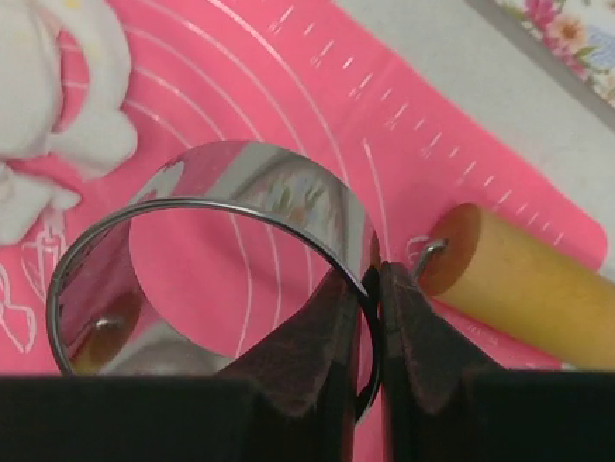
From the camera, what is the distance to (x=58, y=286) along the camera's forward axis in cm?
13.5

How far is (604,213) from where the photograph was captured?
26.5cm

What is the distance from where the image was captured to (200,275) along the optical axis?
0.237 meters

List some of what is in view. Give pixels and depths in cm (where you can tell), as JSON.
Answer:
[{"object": "metal ring cutter", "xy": [255, 179]}, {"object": "wooden rolling pin", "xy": [535, 289], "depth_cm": 22.1}]

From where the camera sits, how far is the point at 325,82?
0.231m

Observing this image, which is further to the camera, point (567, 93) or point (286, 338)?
point (567, 93)

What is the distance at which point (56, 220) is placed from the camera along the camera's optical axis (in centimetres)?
22.3

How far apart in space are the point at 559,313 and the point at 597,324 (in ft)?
0.062

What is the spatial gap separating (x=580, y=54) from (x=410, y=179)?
9.1cm

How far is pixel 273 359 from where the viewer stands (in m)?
0.087

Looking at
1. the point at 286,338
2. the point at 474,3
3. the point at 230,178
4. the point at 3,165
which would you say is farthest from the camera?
the point at 474,3

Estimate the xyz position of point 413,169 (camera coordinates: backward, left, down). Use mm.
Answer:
(-244, -43, -25)

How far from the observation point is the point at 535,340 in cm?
22.9

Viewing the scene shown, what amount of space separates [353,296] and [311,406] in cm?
5.9

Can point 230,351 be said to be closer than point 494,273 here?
No

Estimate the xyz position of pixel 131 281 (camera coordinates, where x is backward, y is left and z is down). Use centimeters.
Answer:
(-17.2, 4.7, 1.3)

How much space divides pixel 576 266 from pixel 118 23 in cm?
19.0

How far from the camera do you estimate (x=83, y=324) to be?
148 millimetres
